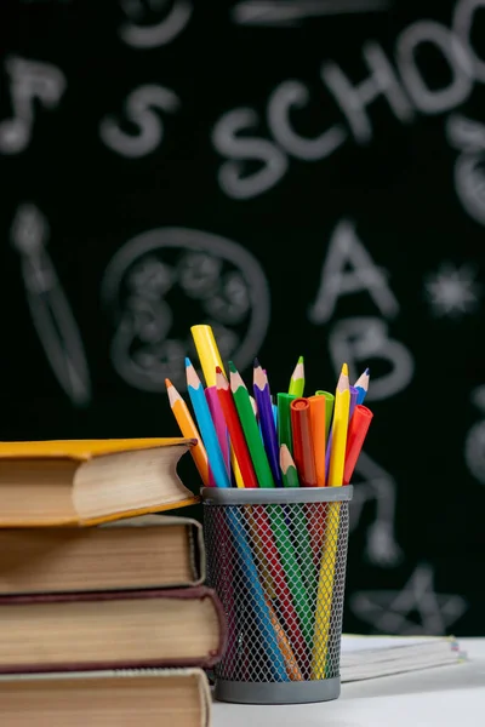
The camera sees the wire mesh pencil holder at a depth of 749mm.
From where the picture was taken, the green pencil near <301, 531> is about 754mm away.
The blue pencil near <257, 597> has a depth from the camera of 747mm.
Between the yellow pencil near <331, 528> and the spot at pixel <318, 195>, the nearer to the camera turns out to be the yellow pencil near <331, 528>.
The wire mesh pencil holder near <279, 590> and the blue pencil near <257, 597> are 11mm apart.
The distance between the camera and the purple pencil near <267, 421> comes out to 763mm.
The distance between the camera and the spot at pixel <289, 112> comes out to 1023mm.
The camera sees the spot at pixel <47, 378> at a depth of 1027mm.
